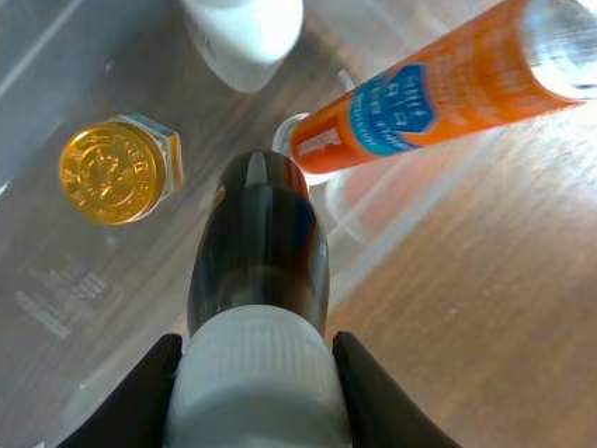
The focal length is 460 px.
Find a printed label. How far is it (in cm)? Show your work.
Location: (394, 113)
Opposite edges: (381, 73), (402, 150)
Apparent size = sqrt((402 - 381)^2 + (150 - 73)^2) = 80 px
Actual size ≈ 2.4 cm
Depth = focal length * actual size / apparent size = 460 * 2.4 / 80 = 13.8 cm
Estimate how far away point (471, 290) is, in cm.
24.8
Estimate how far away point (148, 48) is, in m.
0.220
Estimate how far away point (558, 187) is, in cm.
24.0
